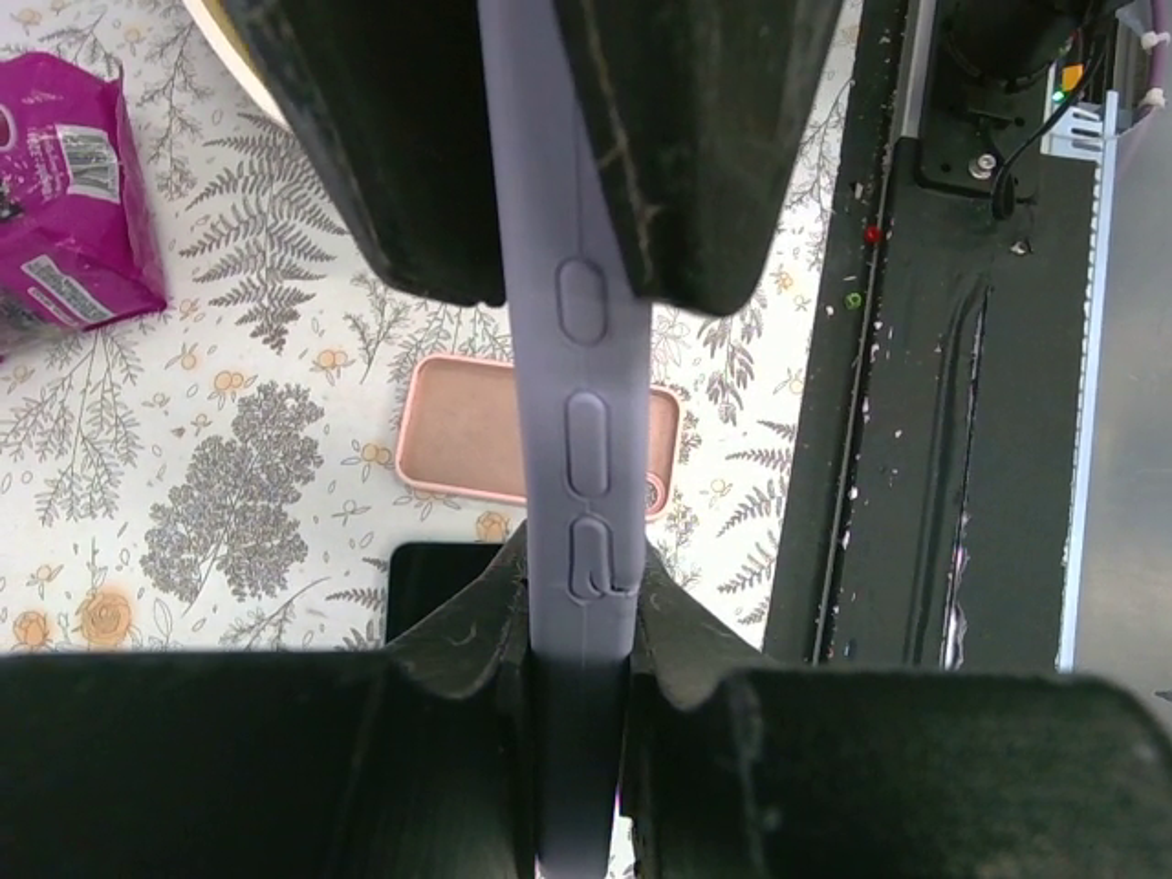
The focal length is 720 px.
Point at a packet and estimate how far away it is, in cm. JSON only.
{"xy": [79, 255], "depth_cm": 35.5}
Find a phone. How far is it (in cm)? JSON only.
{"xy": [429, 572], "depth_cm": 37.9}
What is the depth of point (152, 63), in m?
0.443
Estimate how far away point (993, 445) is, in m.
0.396
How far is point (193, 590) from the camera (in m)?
0.383
